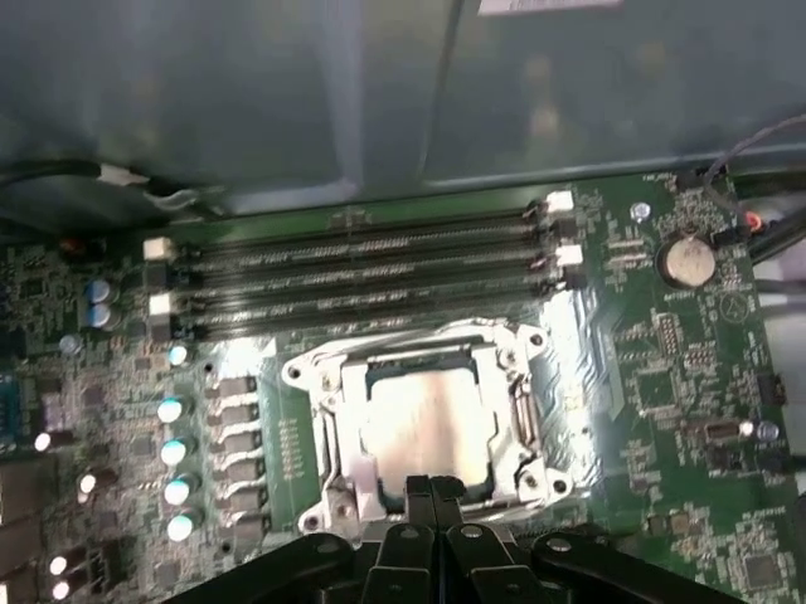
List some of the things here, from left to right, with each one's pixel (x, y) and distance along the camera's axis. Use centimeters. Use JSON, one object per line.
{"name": "cylindrical capacitor", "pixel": [47, 441], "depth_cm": 17.1}
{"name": "cylindrical capacitor", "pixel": [69, 345], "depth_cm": 18.4}
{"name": "cylindrical capacitor", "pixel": [71, 583], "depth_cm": 16.7}
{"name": "cylindrical capacitor", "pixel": [76, 556], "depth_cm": 17.2}
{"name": "cylindrical capacitor", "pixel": [96, 480], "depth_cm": 17.1}
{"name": "cylindrical capacitor", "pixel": [100, 291], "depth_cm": 18.2}
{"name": "cylindrical capacitor", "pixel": [103, 316], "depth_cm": 18.1}
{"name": "green motherboard", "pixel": [150, 366], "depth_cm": 18.6}
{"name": "cylindrical capacitor", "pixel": [171, 408], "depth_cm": 17.8}
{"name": "cylindrical capacitor", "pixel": [173, 452], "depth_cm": 17.7}
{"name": "cylindrical capacitor", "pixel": [179, 354], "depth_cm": 18.0}
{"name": "cylindrical capacitor", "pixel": [180, 487], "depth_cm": 17.6}
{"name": "cylindrical capacitor", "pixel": [184, 524], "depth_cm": 17.4}
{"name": "black RAM slot", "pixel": [511, 295], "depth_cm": 19.6}
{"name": "black cable", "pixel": [729, 204], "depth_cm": 20.5}
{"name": "black cable", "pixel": [765, 286], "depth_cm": 21.9}

